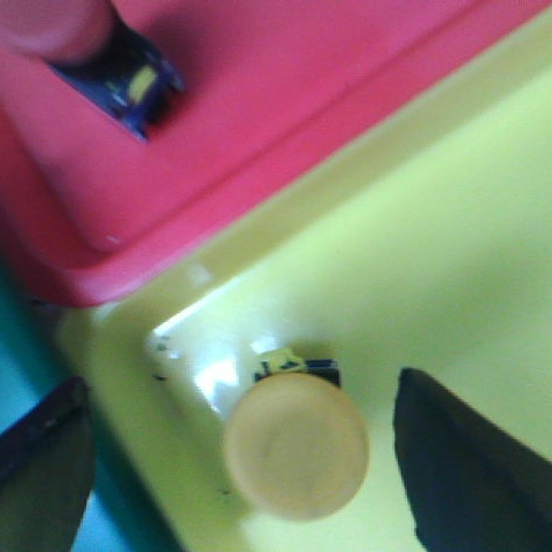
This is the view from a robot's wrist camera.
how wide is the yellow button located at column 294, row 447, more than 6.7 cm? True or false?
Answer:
false
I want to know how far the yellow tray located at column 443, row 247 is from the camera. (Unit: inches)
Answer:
Estimated at 8.6 in.
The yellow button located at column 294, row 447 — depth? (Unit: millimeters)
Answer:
Around 149 mm.
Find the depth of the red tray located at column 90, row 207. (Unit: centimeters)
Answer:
I'd estimate 24.2 cm.
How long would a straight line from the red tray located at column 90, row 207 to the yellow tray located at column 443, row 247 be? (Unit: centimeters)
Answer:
Just about 14.5 cm.
